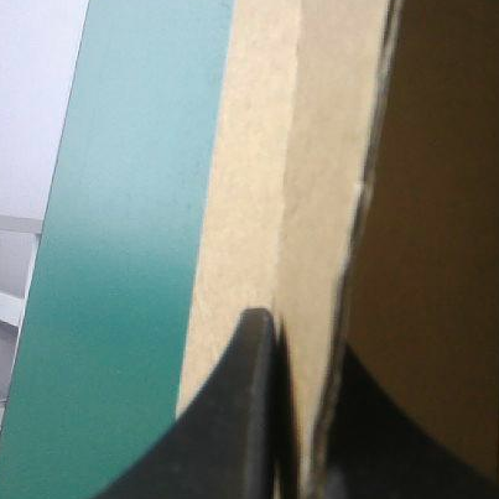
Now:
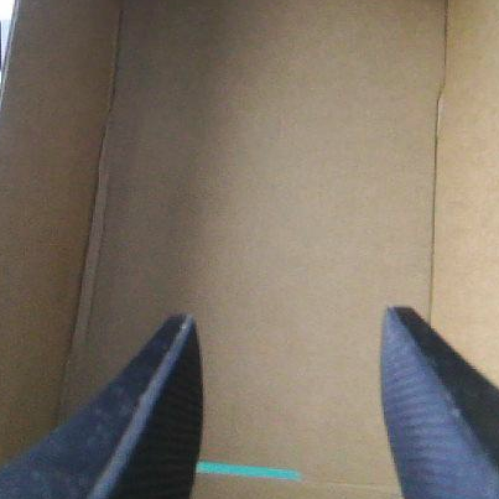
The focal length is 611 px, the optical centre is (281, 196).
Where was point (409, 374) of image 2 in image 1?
on the gripper
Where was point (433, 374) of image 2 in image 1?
on the gripper
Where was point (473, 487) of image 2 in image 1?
on the gripper
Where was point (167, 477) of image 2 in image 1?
on the gripper
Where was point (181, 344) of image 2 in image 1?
on the gripper
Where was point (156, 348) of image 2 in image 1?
on the gripper
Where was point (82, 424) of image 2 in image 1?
on the gripper
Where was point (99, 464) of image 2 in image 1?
on the gripper
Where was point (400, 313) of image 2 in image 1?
on the gripper
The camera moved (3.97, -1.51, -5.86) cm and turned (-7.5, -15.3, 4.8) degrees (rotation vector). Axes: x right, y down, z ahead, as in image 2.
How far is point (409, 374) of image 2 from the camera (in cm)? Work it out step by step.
Same point in image 1: it moves with the camera, so can't triangulate
Depth ≈ 9.5 cm
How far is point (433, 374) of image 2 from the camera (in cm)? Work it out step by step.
Same point in image 1: it moves with the camera, so can't triangulate
Depth ≈ 8.9 cm
